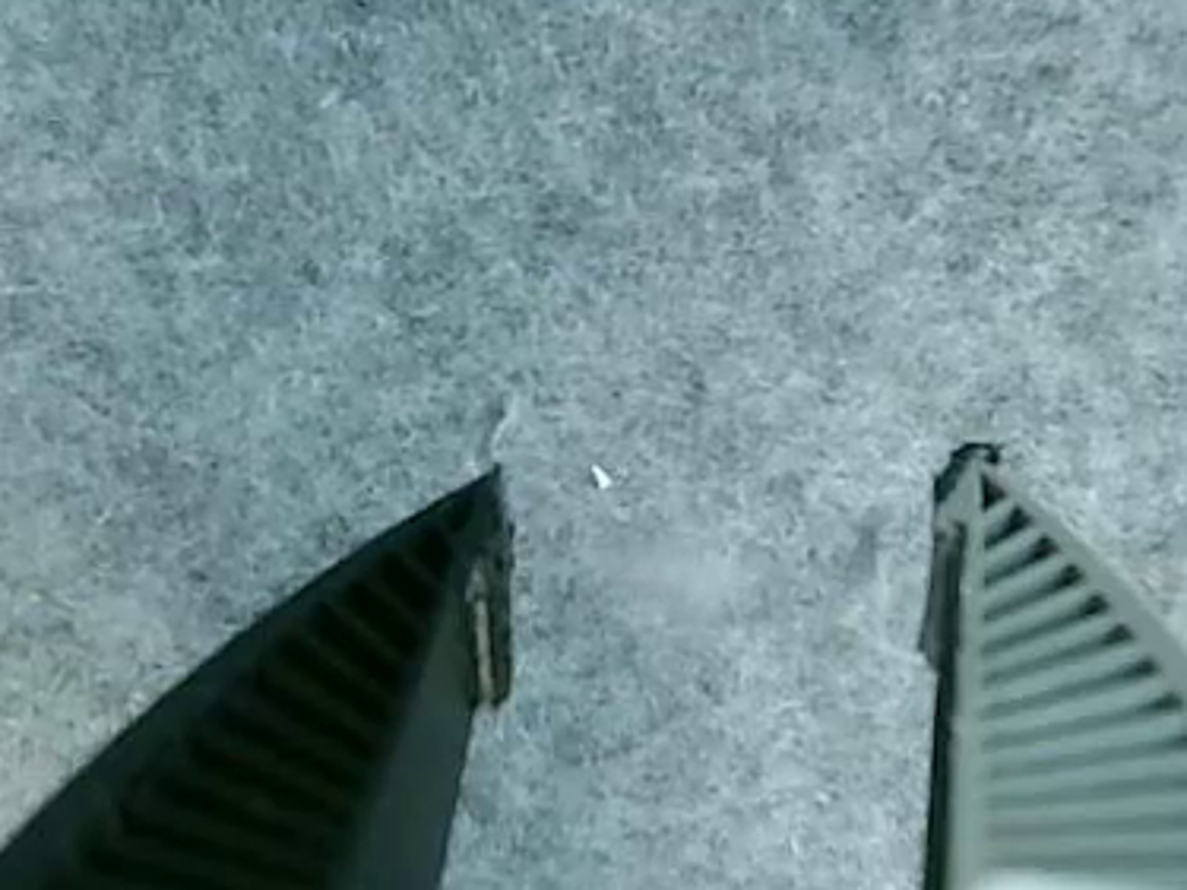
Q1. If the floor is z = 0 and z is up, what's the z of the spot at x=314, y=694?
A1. 2.8 inches.

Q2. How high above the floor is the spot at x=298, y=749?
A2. 3.0 inches.

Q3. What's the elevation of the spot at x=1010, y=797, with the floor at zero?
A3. 3.4 inches.

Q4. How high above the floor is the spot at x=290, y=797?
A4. 3.2 inches.

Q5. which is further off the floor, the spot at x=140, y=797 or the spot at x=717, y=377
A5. The spot at x=140, y=797.

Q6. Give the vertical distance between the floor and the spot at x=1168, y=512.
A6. 0.0 inches.

